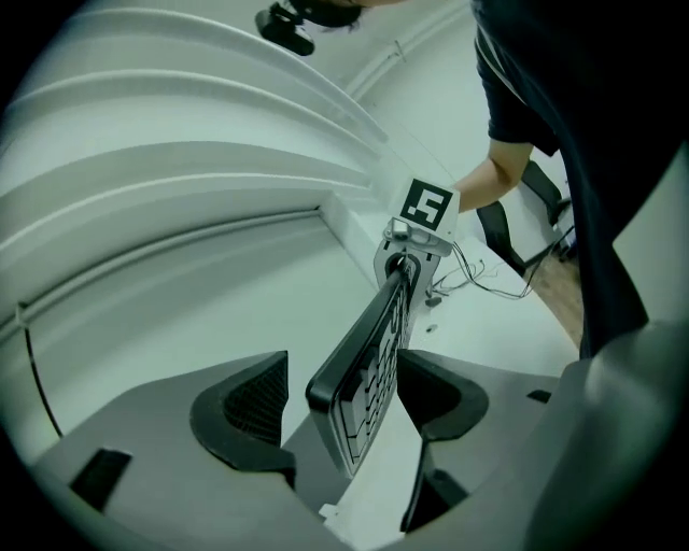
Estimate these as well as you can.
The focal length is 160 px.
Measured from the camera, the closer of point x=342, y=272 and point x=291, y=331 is point x=291, y=331.
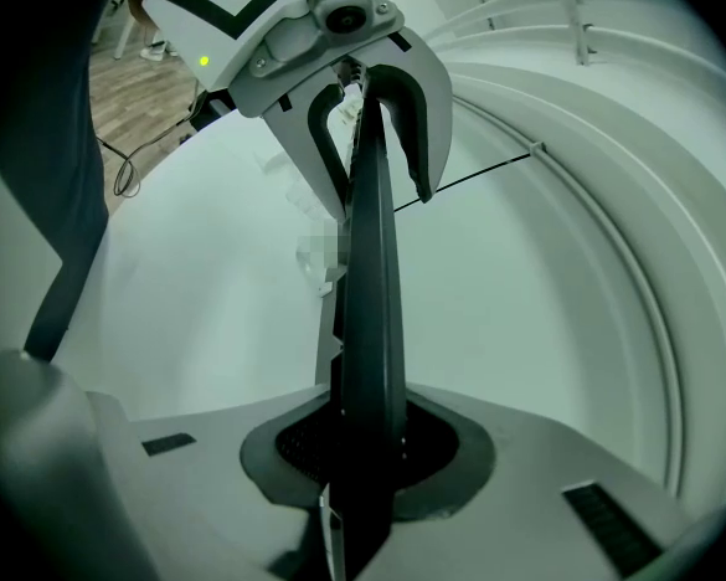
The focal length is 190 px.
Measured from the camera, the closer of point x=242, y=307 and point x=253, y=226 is point x=242, y=307.
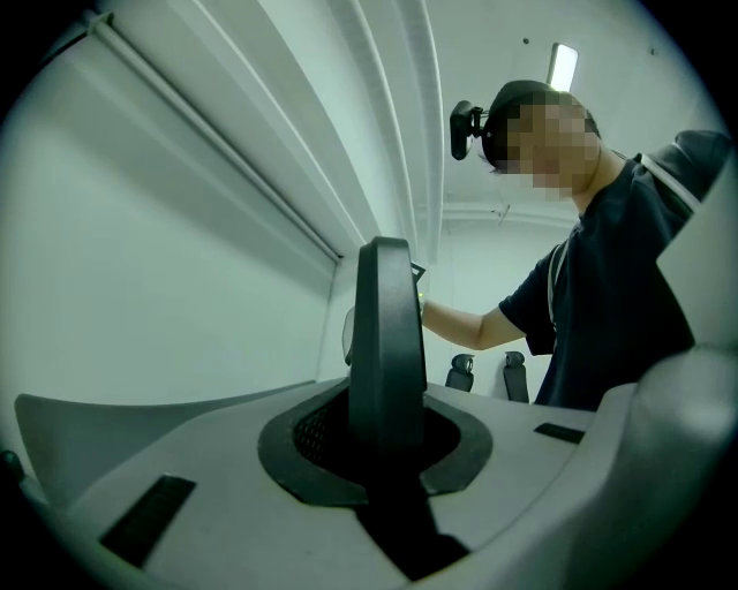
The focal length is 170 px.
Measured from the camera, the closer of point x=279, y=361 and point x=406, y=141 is point x=279, y=361.
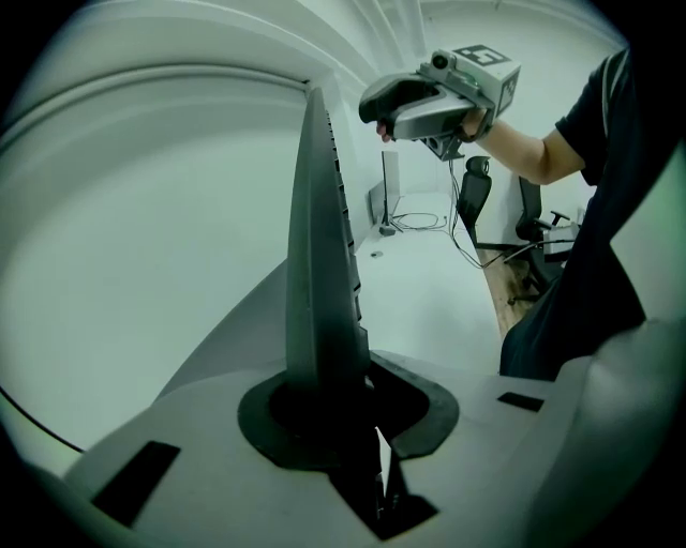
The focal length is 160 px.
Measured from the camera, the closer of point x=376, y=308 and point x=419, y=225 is point x=376, y=308.
